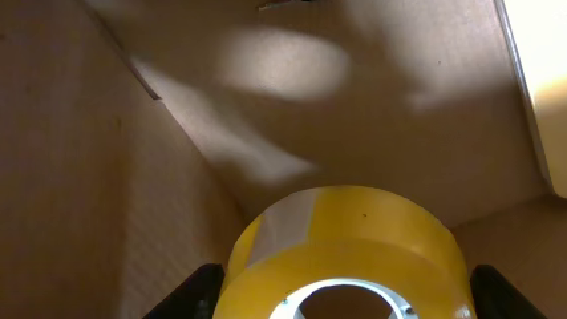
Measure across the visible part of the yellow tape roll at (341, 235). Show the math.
Real span: about 4.2 cm
Opposite edges: (226, 280), (466, 280)
Apparent span = 466 - 226 = 240 px
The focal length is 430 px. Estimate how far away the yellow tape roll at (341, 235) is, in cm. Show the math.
Depth = focal length * real span / apparent span = 430 * 4.2 / 240 = 7.5 cm
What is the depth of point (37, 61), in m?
0.095
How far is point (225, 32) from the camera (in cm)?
12.0
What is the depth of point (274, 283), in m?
0.074
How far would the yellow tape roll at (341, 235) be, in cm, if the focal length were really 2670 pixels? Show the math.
Depth = focal length * real span / apparent span = 2670 * 4.2 / 240 = 46.7 cm
